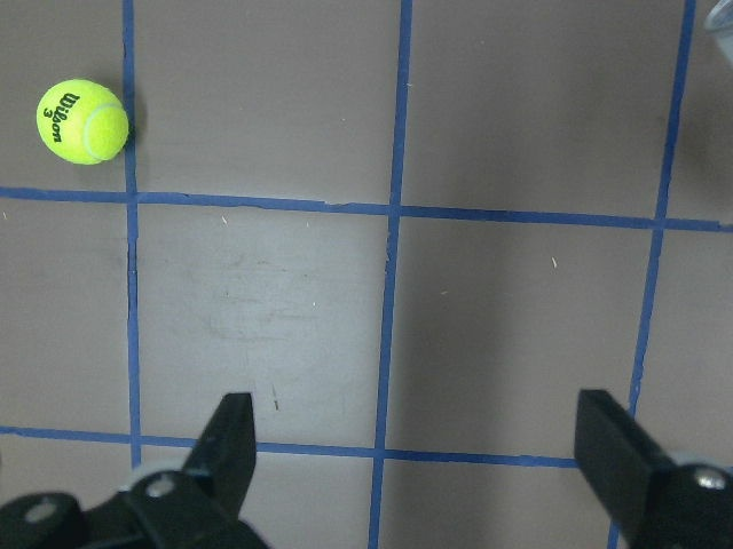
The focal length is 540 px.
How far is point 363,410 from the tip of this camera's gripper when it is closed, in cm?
36.5

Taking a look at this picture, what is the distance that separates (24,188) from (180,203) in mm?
141

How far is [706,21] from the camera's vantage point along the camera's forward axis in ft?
1.476

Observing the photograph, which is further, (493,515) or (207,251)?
(493,515)

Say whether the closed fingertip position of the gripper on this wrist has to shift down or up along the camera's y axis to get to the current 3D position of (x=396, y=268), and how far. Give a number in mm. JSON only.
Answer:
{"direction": "up", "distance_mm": 43}

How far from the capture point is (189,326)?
1.642 feet

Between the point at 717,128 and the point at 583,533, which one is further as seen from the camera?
the point at 583,533

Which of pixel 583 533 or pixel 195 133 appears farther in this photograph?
pixel 583 533

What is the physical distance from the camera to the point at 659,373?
1.648ft

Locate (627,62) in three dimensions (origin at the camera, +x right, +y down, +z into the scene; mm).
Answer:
(214, -180, 456)

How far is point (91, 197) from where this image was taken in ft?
1.579

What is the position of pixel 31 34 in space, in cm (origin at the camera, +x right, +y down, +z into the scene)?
(-29.7, -20.5, 45.8)

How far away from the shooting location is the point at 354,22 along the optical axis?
17.86 inches

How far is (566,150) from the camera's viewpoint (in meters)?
0.469

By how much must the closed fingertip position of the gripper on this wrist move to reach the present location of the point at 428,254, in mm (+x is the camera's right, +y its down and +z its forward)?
(37, -55, 327)

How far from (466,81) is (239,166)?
0.211 m

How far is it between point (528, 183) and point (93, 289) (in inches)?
16.09

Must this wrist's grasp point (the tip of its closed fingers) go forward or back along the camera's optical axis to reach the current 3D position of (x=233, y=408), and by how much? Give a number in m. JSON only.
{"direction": "back", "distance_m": 0.027}

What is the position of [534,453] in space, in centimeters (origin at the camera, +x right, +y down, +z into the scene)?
(15.3, 17.5, 51.7)

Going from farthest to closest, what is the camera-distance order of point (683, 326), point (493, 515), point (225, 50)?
1. point (493, 515)
2. point (683, 326)
3. point (225, 50)

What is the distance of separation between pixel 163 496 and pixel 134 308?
0.444 metres

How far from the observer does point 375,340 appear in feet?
1.641

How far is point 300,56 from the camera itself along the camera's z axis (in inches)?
18.07

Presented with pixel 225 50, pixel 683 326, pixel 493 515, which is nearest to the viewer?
pixel 225 50

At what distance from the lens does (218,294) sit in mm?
495

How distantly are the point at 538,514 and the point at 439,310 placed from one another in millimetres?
230

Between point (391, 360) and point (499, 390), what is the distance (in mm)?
107
